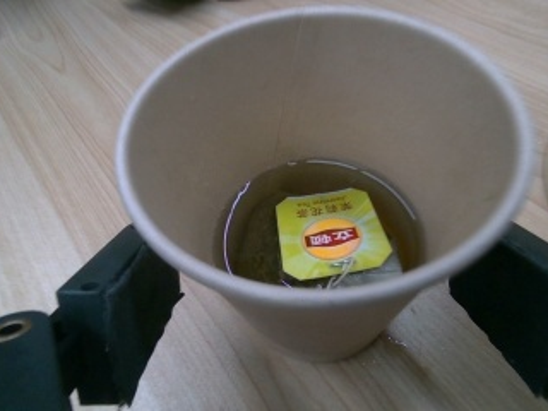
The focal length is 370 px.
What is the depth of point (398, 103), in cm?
9.7
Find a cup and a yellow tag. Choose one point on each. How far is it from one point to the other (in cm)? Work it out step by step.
Cup: at (346, 84), depth: about 10.0 cm
Yellow tag: at (333, 237), depth: about 10.6 cm
Difference across the image: about 4.2 cm
Depth difference = 10.6 - 10.0 = 0.6 cm
Straight-line distance = sqrt(difference across the image^2 + depth difference^2) = sqrt(4.2^2 + 0.6^2) = 4.2 cm
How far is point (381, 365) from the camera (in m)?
0.119
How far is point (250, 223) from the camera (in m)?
0.098
